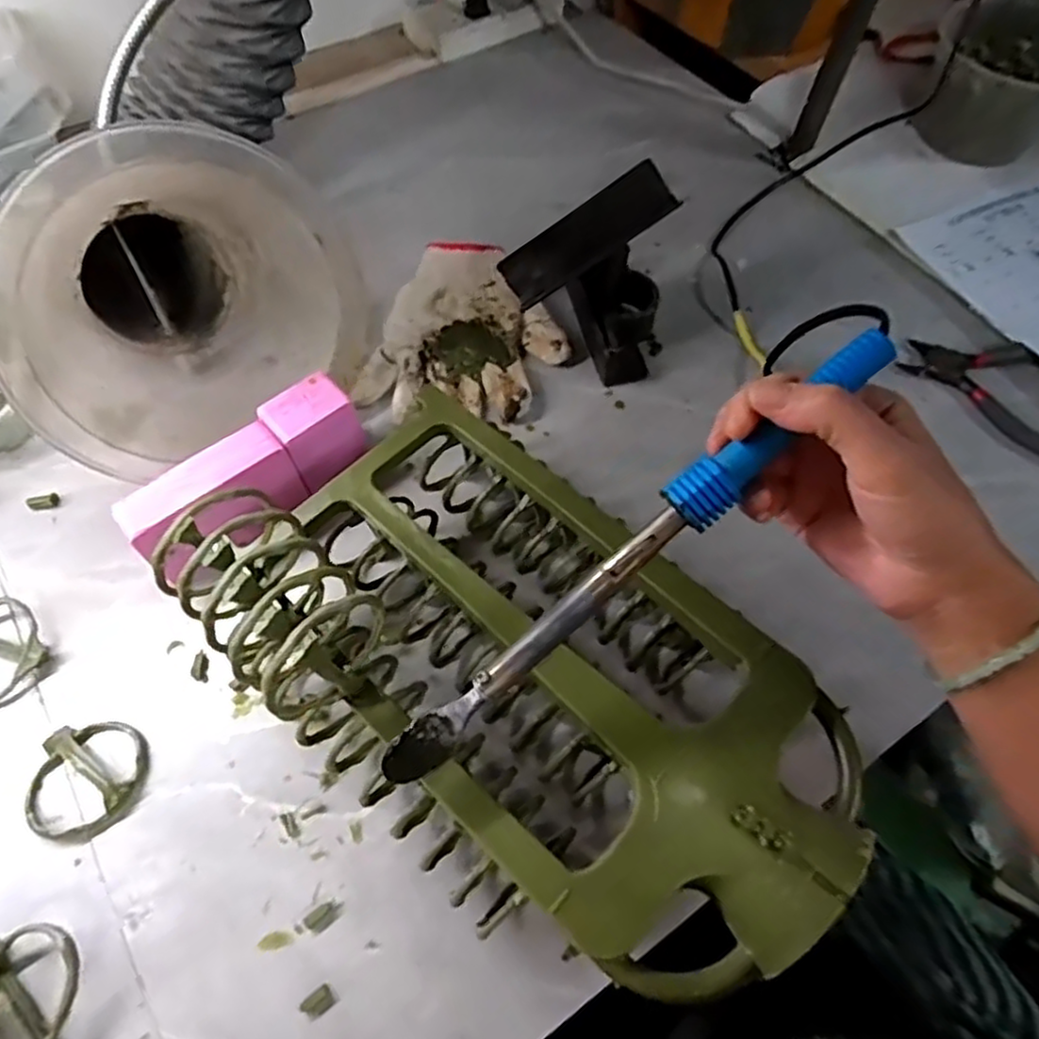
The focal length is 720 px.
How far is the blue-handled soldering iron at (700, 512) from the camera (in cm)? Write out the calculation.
Edges: (384, 773), (885, 333)
Real span parallel to the image plane ≈ 29.6 cm
Apparent span = sqrt((885 - 384)^2 + (773 - 333)^2) = 667 px
Depth = focal length * real span / apparent span = 720 * 29.6 / 667 = 32.0 cm
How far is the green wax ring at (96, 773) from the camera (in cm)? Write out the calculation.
Edges: (29, 785), (145, 785)
Real span parallel to the image plane ≈ 6.8 cm
Apparent span = 145 - 29 = 116 px
Depth = focal length * real span / apparent span = 720 * 6.8 / 116 = 42.2 cm
